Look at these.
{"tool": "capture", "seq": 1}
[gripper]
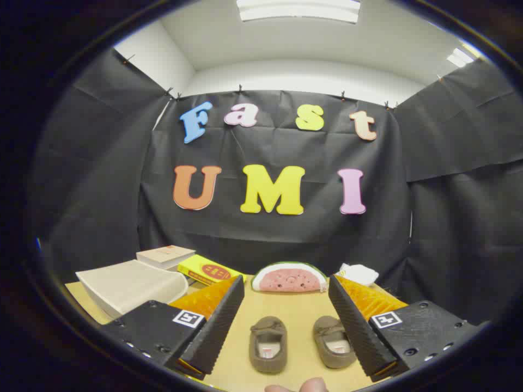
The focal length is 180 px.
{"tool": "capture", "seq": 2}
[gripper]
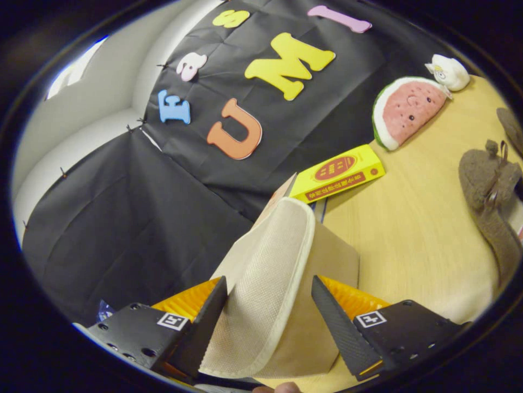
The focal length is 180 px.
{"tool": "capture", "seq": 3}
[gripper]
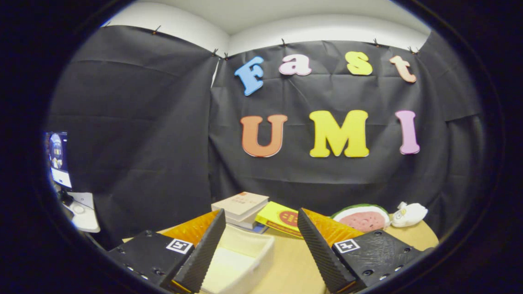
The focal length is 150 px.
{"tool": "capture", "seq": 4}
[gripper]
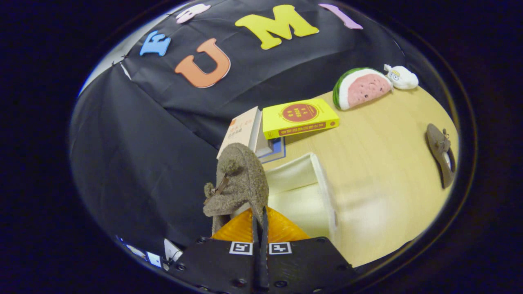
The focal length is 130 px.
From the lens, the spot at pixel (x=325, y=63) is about 19.5 in away.
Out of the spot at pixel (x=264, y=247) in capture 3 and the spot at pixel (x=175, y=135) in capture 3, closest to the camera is the spot at pixel (x=264, y=247) in capture 3.
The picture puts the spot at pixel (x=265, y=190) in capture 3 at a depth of 36.3 in.
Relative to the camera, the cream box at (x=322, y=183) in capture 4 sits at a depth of 6.9 in.
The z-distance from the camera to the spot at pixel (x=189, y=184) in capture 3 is 36.7 in.
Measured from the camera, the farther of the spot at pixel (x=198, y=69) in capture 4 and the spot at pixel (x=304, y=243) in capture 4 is the spot at pixel (x=198, y=69) in capture 4.
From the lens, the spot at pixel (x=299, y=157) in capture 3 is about 33.9 in away.
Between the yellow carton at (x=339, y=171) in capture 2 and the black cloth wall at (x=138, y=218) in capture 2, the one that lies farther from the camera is the black cloth wall.
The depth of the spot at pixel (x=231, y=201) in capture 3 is 25.8 in.
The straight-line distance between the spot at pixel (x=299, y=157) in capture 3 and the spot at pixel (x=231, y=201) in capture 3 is 19.0 in.
